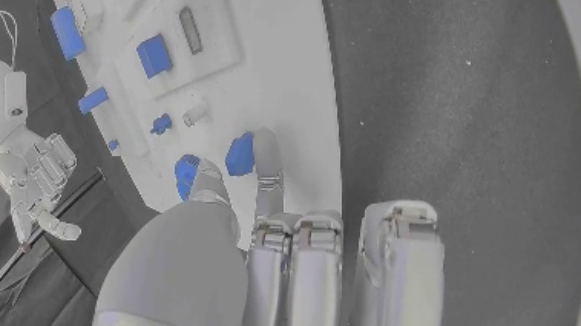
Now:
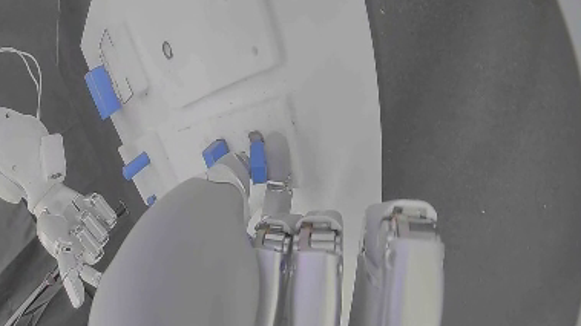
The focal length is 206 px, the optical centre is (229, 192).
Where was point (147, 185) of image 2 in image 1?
[107, 122]
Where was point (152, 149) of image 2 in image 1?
[110, 82]
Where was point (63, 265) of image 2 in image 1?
[14, 199]
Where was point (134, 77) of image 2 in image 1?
[89, 2]
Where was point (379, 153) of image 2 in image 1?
out of view
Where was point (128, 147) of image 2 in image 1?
[90, 87]
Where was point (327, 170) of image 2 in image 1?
[263, 36]
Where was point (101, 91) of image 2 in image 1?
[65, 30]
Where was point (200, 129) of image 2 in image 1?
[141, 33]
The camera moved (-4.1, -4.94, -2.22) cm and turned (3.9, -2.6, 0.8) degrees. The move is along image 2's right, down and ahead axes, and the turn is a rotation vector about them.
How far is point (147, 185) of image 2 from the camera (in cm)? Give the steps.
Match in image 1: (107, 122)
Lens distortion: too large to triangulate
Depth ≈ 31.9 cm
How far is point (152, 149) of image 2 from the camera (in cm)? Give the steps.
Match in image 1: (110, 82)
Lens distortion: too large to triangulate
Depth ≈ 24.6 cm
